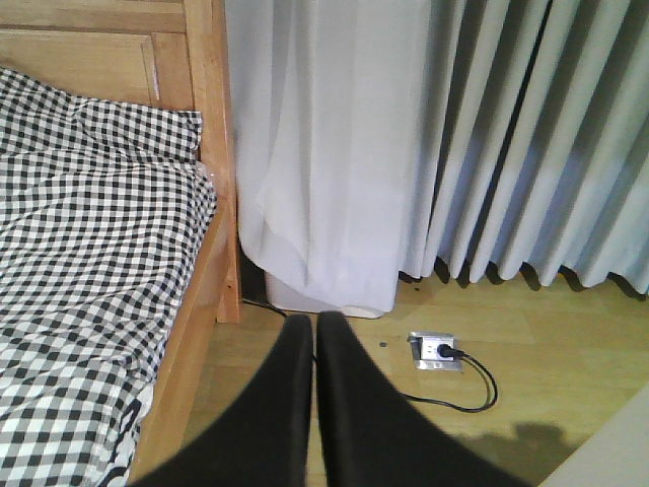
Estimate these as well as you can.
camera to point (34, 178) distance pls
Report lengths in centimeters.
84 cm.
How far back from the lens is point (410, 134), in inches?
44 in.
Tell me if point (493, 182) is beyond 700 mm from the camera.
Yes.
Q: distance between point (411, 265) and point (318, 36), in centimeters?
75 cm.
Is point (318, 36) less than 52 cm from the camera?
No.
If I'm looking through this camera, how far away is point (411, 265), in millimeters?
1479 mm.
